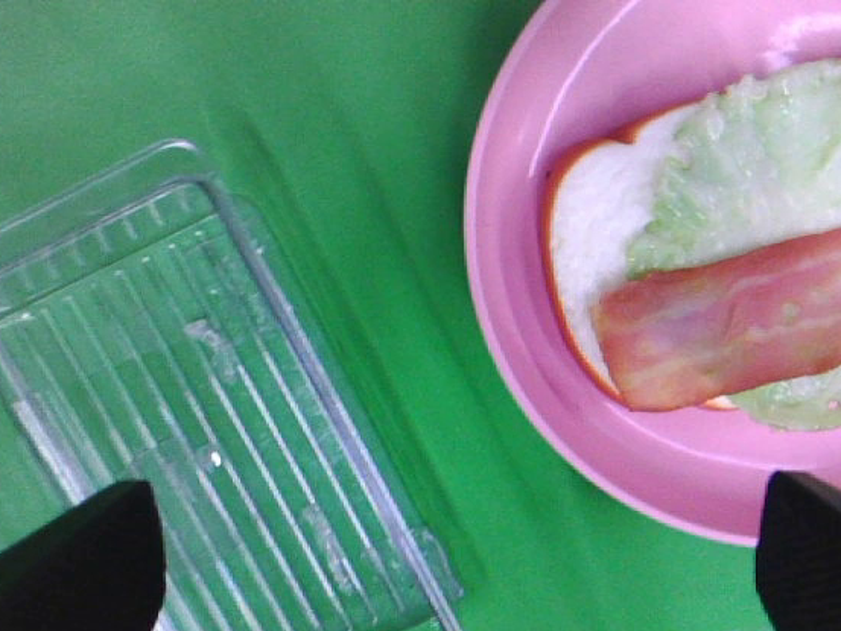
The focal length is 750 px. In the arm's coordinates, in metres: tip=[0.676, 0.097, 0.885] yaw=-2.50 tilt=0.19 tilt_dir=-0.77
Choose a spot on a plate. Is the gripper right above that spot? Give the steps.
Plate: pixel (593, 64)
Going straight down, the gripper lands at: (465, 346)
Error right in the image ≈ 0.039 m
Error up in the image ≈ 0.097 m
Image right, in the arm's axes = (cos(yaw), sin(yaw)) = (cos(-2.50), sin(-2.50)) = (-0.801, -0.598)
Image up, in the arm's axes = (-sin(yaw), cos(yaw)) = (0.598, -0.801)
Move = error right · image right + error up · image up = 0.039 · (-0.801, -0.598) + 0.097 · (0.598, -0.801) = (0.027, -0.101) m
Goal = tip + move = (0.676, 0.097) + (0.027, -0.101) = (0.703, -0.004) m
Length of the move = √(0.027² + (-0.101)²) = 0.105 m
Lined up (within 0.02 m)? 0.105 ≥ 0.02, so no
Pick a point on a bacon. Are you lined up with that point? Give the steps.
Bacon: pixel (806, 304)
Going straight down, the gripper lands at: (465, 346)
Error right in the image ≈ 0.107 m
Error up in the image ≈ 0.023 m
Image right, in the arm's axes = (cos(yaw), sin(yaw)) = (cos(-2.50), sin(-2.50)) = (-0.801, -0.598)
Image up, in the arm's axes = (-sin(yaw), cos(yaw)) = (0.598, -0.801)
Move = error right · image right + error up · image up = 0.107 · (-0.801, -0.598) + 0.023 · (0.598, -0.801) = (-0.072, -0.082) m
Goal = tip + move = (0.676, 0.097) + (-0.072, -0.082) = (0.604, 0.015) m
Length of the move = √((-0.072)² + (-0.082)²) = 0.109 m
Lined up (within 0.02 m)? 0.109 ≥ 0.02, so no
